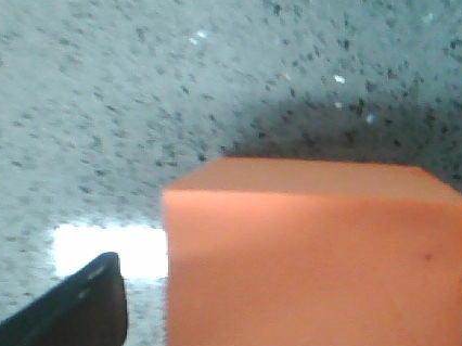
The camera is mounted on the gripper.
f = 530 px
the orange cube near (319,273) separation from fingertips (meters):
0.013
